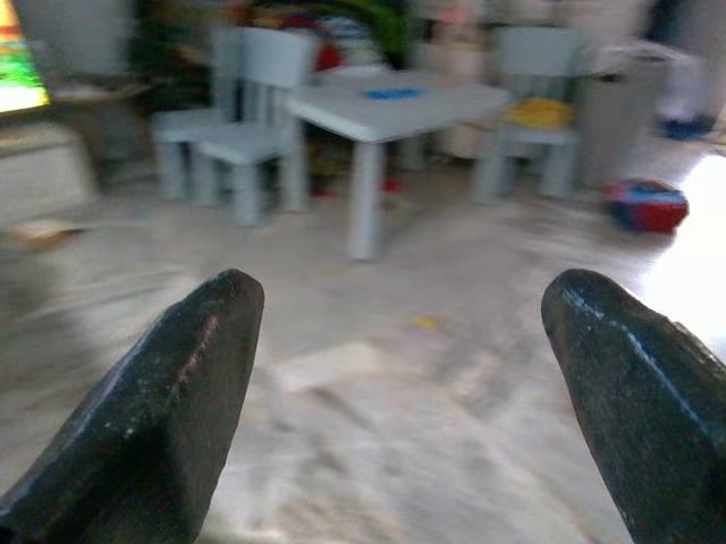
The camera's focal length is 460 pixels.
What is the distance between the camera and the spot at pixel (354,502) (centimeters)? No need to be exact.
88 centimeters
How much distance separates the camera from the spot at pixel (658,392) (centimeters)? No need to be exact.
7 centimeters
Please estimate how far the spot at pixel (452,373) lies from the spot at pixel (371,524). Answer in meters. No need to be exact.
0.40 meters
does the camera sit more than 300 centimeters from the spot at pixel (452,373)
Nope
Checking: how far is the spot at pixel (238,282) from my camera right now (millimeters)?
91 millimeters
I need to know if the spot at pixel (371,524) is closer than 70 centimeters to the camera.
Nope
